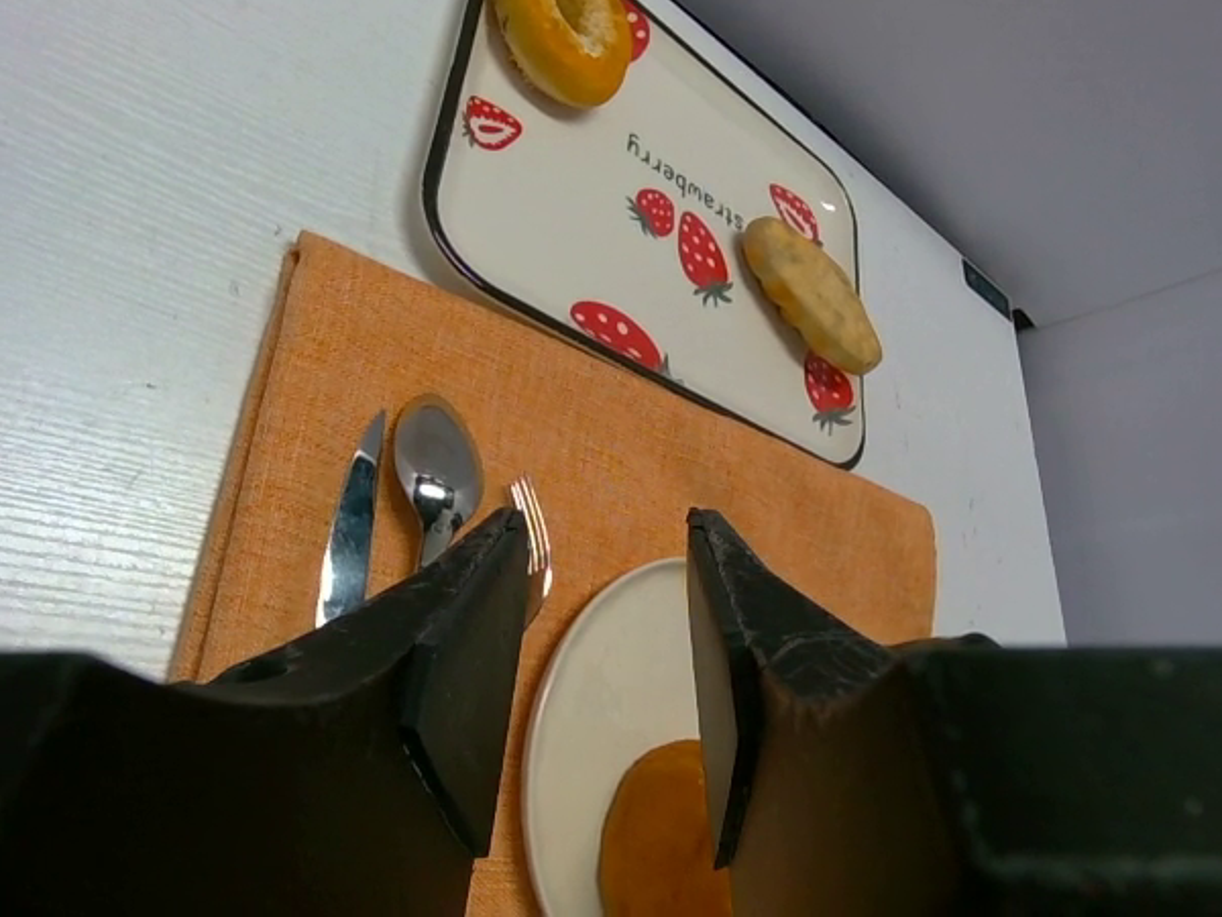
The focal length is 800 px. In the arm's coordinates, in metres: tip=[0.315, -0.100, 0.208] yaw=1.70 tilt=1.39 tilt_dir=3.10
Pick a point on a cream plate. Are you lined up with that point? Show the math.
Cream plate: pixel (616, 697)
Spot straight below the gripper: (236, 651)
Error right in the image ~ 0.165 m
Error up in the image ~ -0.001 m
Image right, in the arm's axes = (cos(yaw), sin(yaw)) = (cos(1.70), sin(1.70)) = (-0.129, 0.992)
Image up, in the arm's axes = (-sin(yaw), cos(yaw)) = (-0.992, -0.129)
Move = error right * image right + error up * image up = 0.165 * (-0.129, 0.992) + (-0.001) * (-0.992, -0.129) = (-0.020, 0.164) m
Target = tip + move = (0.315, -0.100) + (-0.020, 0.164) = (0.295, 0.064) m
Length of the move = sqrt((-0.020)**2 + 0.164**2) = 0.165 m
Lined up (within 0.02 m)? 0.165 >= 0.02, so no
